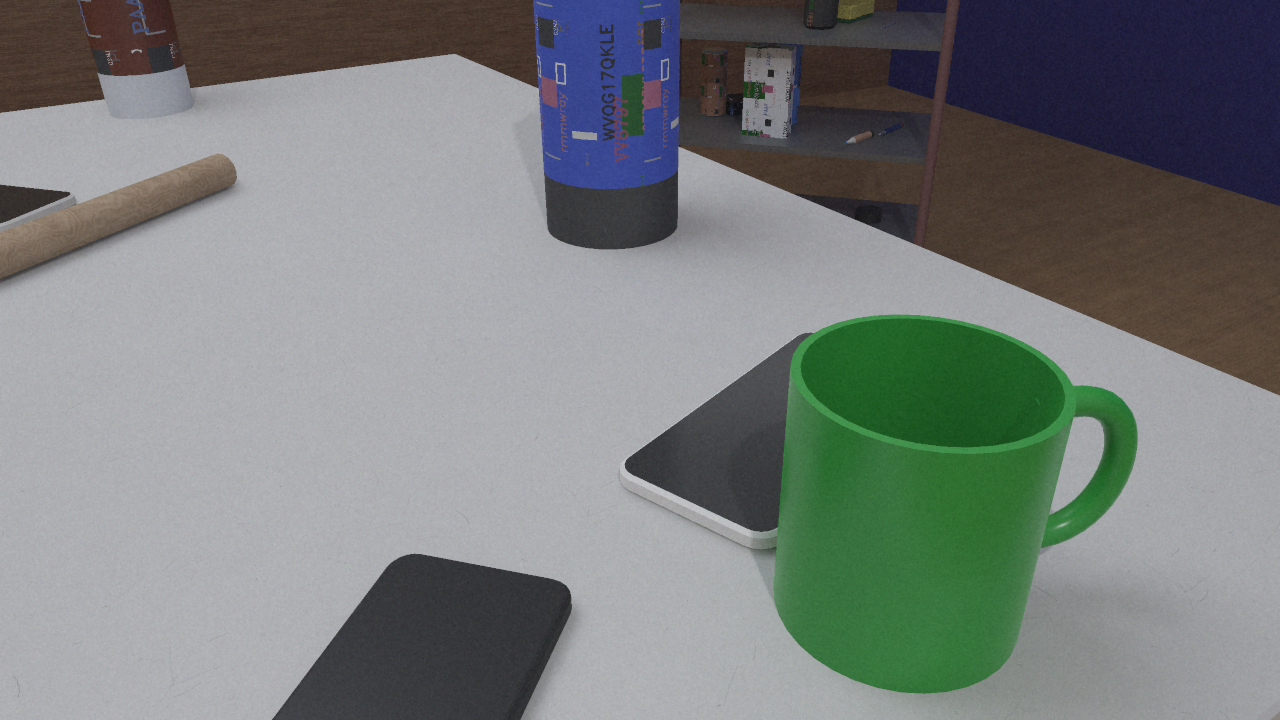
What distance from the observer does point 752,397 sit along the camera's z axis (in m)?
0.43

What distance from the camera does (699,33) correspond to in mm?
1744

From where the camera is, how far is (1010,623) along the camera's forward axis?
289 millimetres

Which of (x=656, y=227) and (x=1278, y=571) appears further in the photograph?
(x=656, y=227)

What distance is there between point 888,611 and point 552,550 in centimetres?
12.8

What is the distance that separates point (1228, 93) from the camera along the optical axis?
2720 mm

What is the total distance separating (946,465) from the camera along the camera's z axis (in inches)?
9.83

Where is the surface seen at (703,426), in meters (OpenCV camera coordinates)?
(0.027, 0.029, 0.407)

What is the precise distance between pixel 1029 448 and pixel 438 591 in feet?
0.63

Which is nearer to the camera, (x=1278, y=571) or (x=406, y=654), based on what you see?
(x=406, y=654)

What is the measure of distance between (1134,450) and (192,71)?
298.1 centimetres

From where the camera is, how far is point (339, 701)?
11.03 inches

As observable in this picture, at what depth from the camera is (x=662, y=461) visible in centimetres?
38.5

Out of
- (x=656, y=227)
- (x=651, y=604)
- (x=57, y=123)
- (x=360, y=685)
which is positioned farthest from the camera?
(x=57, y=123)

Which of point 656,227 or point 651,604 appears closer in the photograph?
point 651,604

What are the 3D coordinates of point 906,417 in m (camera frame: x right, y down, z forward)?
(0.094, 0.020, 0.334)

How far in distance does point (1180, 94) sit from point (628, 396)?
301.5cm

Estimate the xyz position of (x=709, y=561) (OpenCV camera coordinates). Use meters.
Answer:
(0.025, 0.073, 0.344)

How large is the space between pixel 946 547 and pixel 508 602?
142 mm

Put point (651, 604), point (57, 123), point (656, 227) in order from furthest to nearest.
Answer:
point (57, 123) → point (656, 227) → point (651, 604)

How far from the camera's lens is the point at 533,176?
732mm

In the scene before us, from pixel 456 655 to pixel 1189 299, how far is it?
89.62 inches

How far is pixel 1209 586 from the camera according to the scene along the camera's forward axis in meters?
0.33
